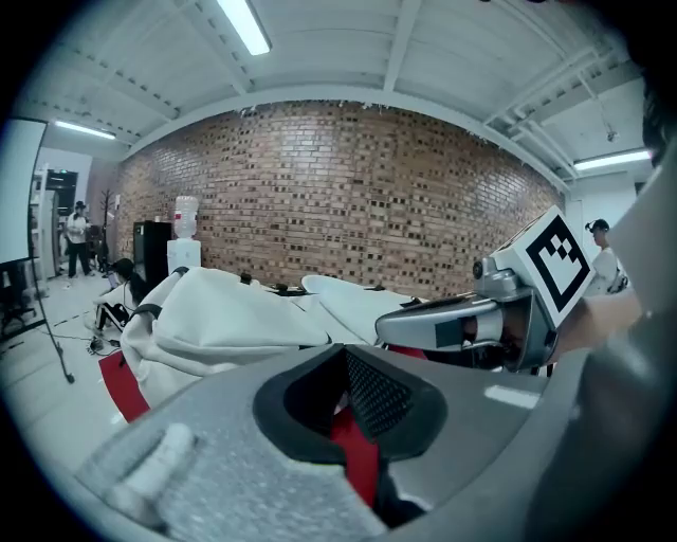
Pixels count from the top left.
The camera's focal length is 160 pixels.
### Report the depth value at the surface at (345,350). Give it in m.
0.098 m

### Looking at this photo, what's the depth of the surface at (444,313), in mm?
107 mm

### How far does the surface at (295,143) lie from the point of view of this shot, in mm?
1285 mm

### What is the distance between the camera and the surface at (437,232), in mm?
1390 mm

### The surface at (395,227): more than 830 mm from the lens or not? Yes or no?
yes

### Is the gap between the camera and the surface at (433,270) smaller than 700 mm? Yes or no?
no

